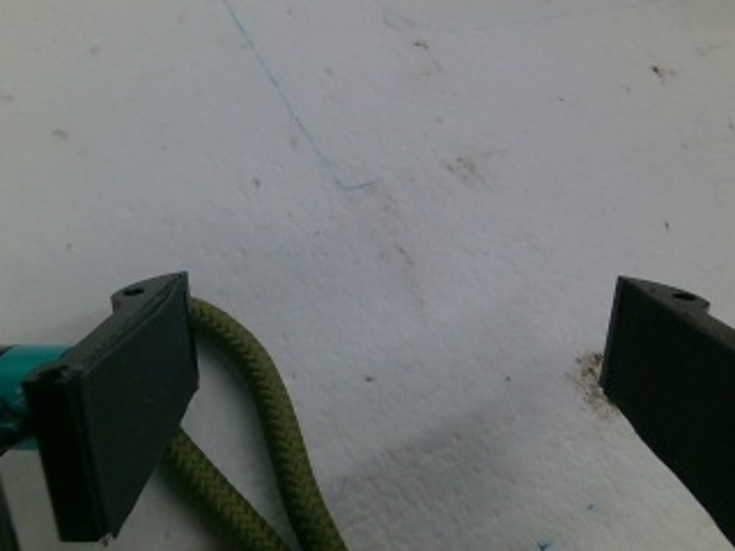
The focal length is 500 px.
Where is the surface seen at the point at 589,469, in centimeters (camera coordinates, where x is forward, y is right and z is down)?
(12.2, 5.3, 4.7)

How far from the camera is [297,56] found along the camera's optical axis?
0.517 feet

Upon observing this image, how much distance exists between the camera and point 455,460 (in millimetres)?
113

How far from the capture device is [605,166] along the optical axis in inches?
7.02

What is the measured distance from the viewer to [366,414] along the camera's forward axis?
0.111 meters

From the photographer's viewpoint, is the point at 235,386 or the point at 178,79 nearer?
the point at 235,386

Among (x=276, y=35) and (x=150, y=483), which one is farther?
(x=276, y=35)

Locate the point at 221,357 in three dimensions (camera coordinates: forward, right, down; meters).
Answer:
(0.109, -0.032, 0.018)

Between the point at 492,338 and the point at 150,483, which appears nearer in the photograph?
the point at 150,483

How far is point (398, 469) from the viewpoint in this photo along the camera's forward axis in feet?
0.354

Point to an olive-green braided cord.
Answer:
(274, 402)

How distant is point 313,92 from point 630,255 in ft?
0.369

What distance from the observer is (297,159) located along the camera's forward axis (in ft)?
0.454

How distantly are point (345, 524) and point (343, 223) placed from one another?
0.237ft

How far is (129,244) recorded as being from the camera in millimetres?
112

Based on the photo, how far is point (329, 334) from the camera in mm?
117

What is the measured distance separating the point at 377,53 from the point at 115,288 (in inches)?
4.58
